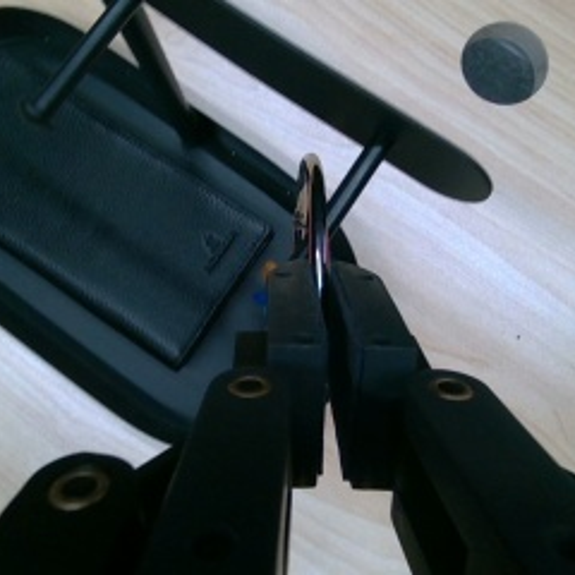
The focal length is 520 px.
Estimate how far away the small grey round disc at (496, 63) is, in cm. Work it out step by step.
Actual size ≈ 5.0 cm
Edges: (461, 63), (547, 63)
Size in pixels = 547 - 461 = 86 px
Distance from the camera = focal length * actual size / size in pixels = 520 * 5.0 / 86 = 30.2 cm
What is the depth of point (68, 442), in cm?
29.7
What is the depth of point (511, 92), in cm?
30.0
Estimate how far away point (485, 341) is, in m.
0.29
